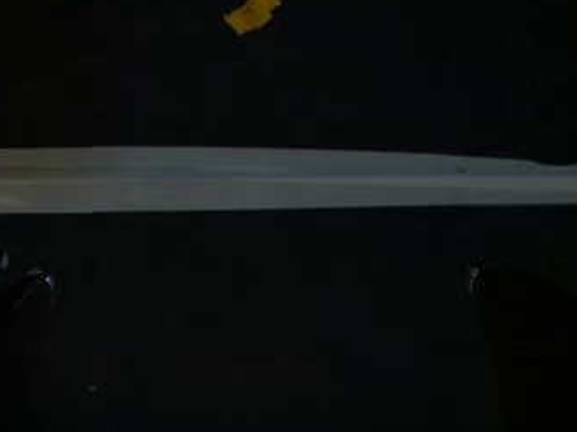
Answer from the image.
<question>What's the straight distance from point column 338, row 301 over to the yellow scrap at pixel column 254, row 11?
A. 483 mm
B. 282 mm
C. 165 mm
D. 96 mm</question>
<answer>B</answer>
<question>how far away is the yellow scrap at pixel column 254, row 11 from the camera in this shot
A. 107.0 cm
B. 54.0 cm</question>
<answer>B</answer>
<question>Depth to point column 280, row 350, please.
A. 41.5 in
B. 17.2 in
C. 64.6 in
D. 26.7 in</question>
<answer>D</answer>
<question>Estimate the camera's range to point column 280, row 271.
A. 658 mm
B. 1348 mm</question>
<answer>A</answer>
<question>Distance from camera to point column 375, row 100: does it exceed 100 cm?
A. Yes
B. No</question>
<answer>B</answer>
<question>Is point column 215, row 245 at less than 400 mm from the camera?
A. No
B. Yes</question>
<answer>A</answer>
